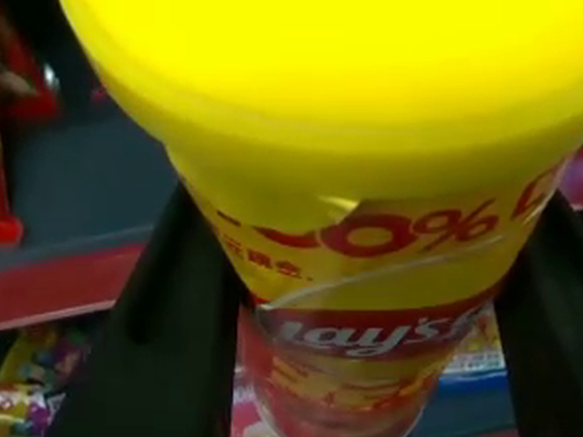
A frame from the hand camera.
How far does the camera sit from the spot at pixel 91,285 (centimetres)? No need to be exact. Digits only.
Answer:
41
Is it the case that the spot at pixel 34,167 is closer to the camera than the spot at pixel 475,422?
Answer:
Yes.
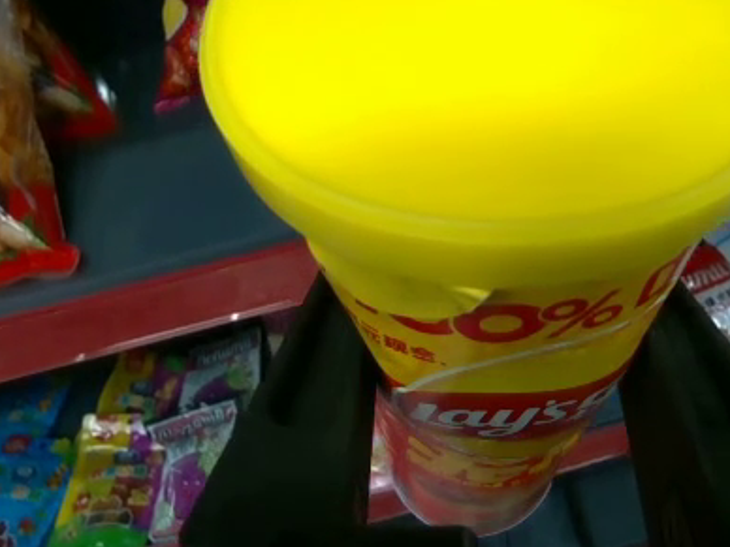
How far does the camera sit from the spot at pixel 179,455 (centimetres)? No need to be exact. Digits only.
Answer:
73
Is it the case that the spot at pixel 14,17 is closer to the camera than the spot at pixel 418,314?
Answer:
No.
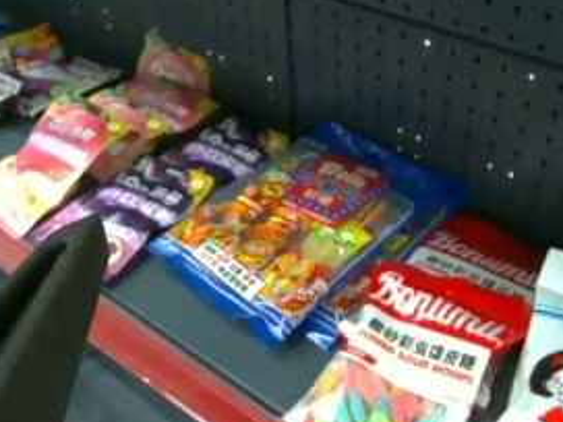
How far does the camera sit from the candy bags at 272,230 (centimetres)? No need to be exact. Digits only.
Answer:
59
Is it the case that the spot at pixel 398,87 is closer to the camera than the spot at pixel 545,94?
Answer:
No.
